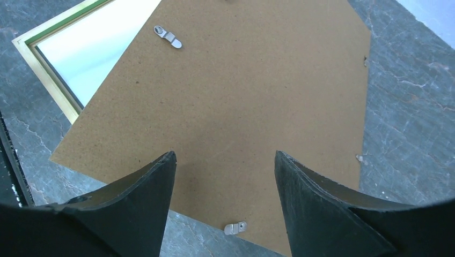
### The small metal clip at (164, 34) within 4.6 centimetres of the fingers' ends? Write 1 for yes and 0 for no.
0

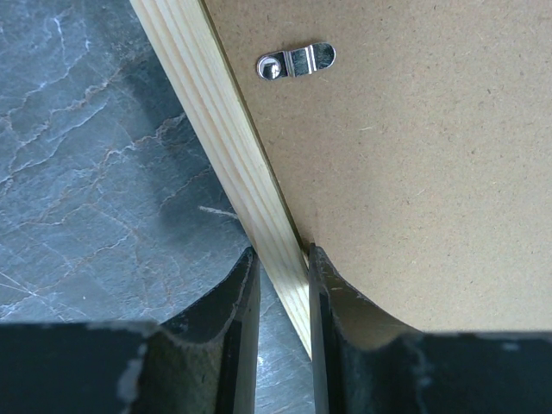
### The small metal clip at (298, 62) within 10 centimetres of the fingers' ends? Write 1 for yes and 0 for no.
1

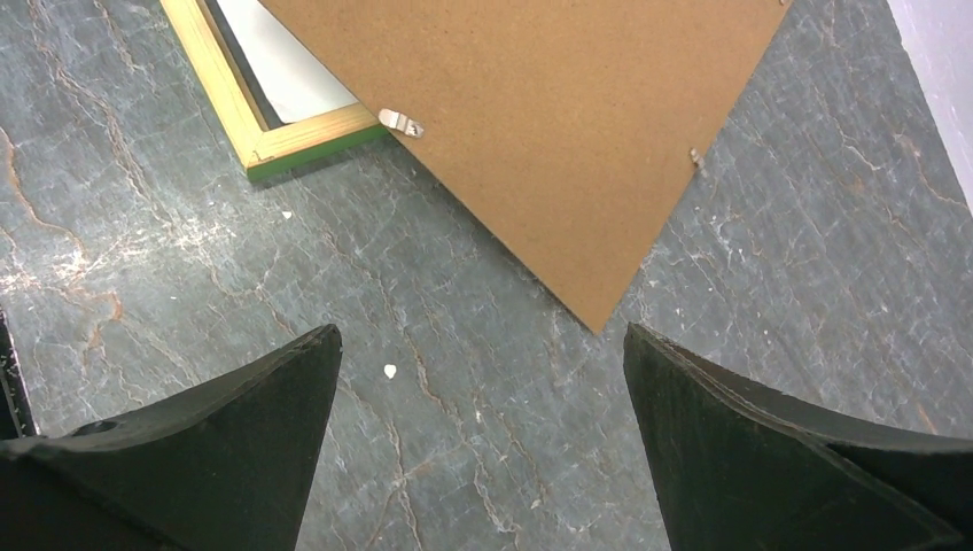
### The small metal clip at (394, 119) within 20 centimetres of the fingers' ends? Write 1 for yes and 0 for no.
1

